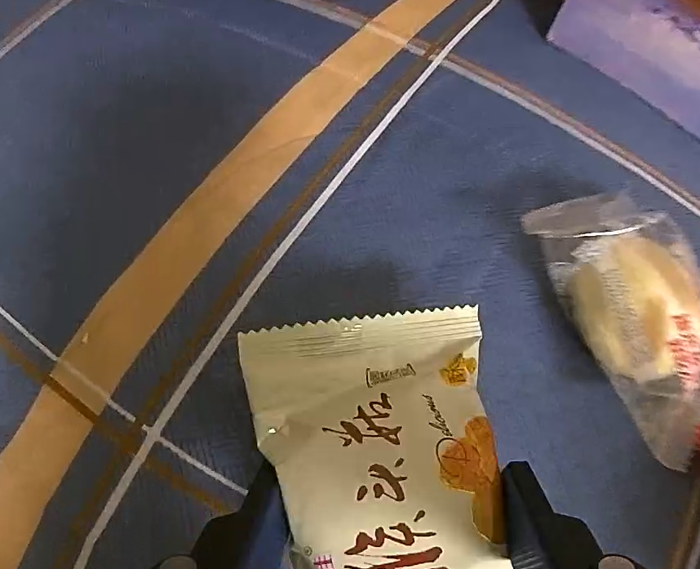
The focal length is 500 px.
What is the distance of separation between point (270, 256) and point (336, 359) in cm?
6.8

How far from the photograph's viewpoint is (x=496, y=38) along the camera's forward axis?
0.879 feet

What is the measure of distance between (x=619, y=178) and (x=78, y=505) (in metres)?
0.27

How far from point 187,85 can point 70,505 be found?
18.6cm

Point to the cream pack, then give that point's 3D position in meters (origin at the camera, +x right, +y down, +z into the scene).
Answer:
(386, 504), at (0.008, 0.048, 0.103)

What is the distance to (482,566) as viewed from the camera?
96 millimetres

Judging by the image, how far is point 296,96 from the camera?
221 mm

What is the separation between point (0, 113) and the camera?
0.20m

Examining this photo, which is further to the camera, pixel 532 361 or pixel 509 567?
pixel 532 361

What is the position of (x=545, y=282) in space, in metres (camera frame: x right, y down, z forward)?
(0.078, -0.002, 0.190)

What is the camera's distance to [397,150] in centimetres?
21.2

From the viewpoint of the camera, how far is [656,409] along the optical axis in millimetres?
131

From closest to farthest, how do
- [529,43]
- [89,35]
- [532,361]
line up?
[532,361] → [89,35] → [529,43]

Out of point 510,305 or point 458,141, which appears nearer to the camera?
point 510,305

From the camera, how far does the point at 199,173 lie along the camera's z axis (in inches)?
7.68

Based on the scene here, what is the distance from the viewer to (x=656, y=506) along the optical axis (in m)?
0.15

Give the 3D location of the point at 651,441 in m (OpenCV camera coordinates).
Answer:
(0.095, 0.048, 0.132)

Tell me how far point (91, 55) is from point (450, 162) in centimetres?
19.9
